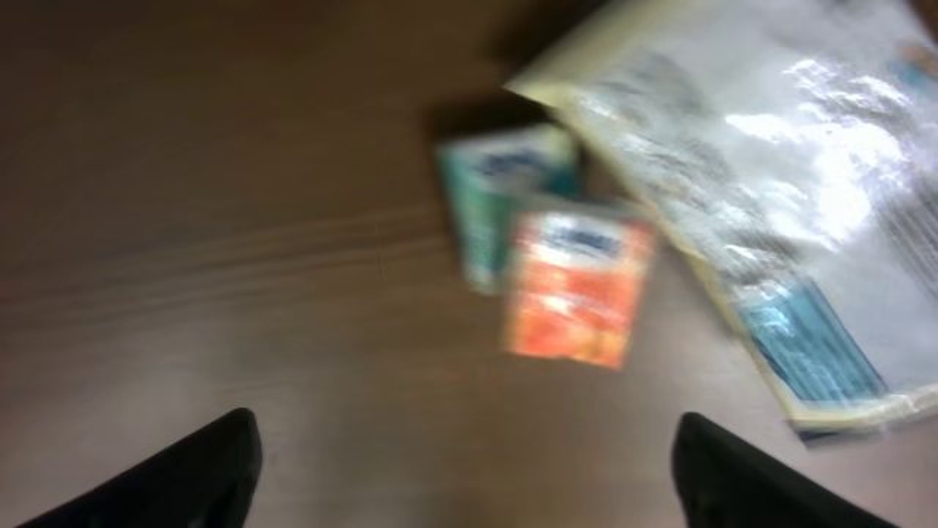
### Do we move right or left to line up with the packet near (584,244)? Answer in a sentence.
The lateral correction needed for the packet near (584,244) is to the right.

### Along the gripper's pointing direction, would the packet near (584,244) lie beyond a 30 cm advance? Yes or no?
No

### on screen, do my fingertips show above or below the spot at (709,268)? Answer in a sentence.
In the picture, the fingertips are below the spot at (709,268).

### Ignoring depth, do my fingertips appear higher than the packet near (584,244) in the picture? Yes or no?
No.

